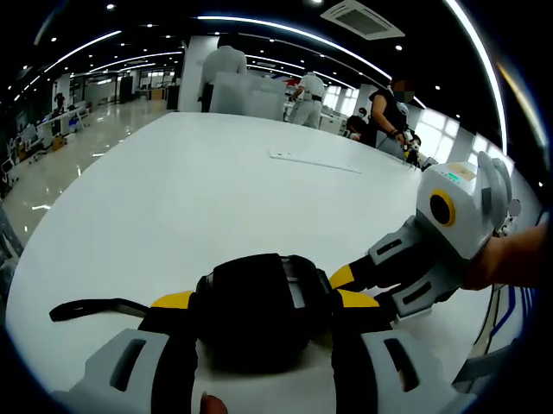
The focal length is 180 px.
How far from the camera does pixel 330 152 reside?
0.66 metres

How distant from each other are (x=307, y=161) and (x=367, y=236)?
0.29 meters

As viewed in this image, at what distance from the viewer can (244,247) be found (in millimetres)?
209

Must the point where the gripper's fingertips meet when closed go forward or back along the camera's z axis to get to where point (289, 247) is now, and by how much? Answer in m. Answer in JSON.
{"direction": "forward", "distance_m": 0.108}

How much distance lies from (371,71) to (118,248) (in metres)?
6.30

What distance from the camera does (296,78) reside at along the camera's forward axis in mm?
5400

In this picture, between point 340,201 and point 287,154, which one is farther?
point 287,154

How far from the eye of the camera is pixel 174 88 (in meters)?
3.57

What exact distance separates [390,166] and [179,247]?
1.06m

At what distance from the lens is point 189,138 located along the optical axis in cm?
47.2

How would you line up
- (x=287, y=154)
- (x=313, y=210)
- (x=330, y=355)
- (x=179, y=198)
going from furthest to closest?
(x=287, y=154) > (x=313, y=210) > (x=179, y=198) > (x=330, y=355)

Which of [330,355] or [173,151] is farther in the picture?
[173,151]

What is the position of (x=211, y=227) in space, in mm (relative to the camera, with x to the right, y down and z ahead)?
(-78, 22, 221)

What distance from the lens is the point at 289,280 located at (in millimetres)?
83

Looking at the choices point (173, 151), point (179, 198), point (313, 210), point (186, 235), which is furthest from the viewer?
point (173, 151)

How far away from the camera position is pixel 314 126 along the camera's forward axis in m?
2.46

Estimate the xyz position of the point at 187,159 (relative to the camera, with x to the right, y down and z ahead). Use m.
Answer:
(-0.186, -0.108, 0.355)

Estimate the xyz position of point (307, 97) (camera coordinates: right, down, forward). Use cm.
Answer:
(49.1, -162.1, 222.8)

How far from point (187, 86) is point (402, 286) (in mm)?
4916

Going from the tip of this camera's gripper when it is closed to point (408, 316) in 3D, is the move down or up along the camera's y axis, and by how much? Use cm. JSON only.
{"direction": "down", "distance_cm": 2.6}

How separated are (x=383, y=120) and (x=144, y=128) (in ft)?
5.02

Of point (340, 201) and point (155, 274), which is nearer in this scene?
point (155, 274)

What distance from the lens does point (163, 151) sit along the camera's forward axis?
373 mm

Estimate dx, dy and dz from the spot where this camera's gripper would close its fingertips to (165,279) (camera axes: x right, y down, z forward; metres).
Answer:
(-0.109, 0.010, 0.032)

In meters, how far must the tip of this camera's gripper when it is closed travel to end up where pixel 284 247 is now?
0.11

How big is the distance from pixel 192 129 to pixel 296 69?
6.72 meters

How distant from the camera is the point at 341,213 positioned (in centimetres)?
31.5
